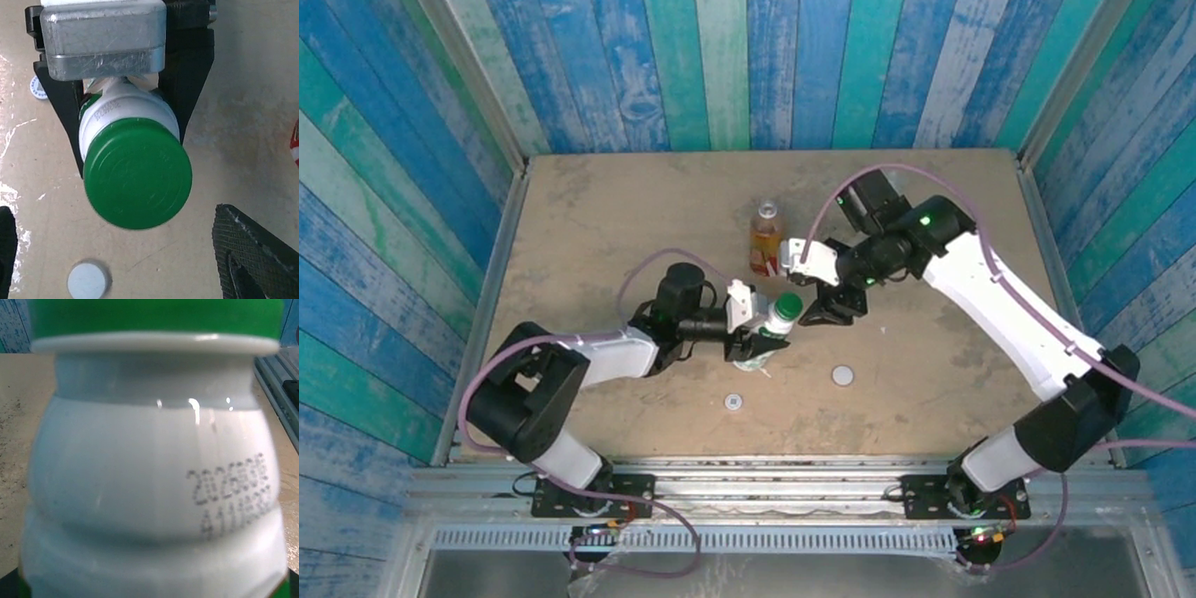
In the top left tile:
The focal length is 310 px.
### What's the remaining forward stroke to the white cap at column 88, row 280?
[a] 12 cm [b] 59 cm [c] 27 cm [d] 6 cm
a

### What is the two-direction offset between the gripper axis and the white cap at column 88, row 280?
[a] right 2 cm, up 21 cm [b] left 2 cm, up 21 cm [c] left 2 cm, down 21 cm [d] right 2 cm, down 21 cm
c

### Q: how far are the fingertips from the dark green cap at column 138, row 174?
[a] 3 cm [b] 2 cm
b

